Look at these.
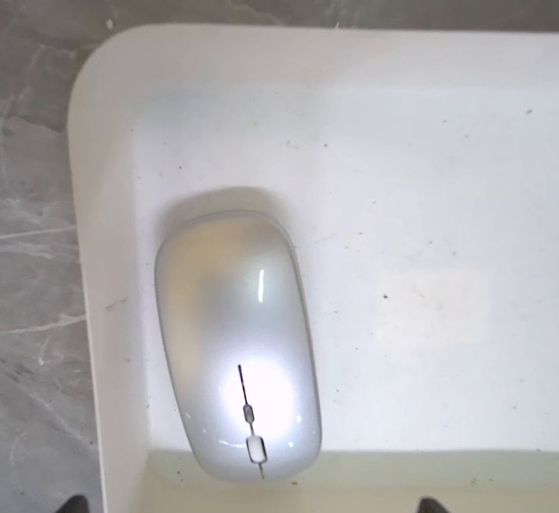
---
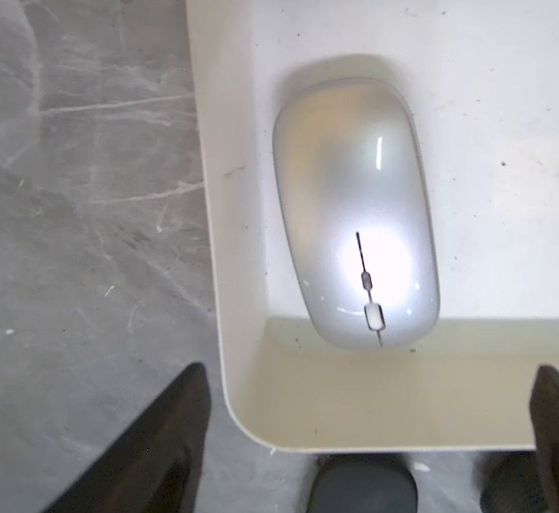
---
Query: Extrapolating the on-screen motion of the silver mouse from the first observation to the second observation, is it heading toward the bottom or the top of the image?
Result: the top
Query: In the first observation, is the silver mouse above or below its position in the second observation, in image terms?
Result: below
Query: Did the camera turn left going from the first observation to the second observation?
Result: yes
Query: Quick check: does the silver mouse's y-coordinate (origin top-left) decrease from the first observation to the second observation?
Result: yes
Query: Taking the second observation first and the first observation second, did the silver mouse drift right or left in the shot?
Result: left
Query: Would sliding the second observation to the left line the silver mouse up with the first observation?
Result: yes
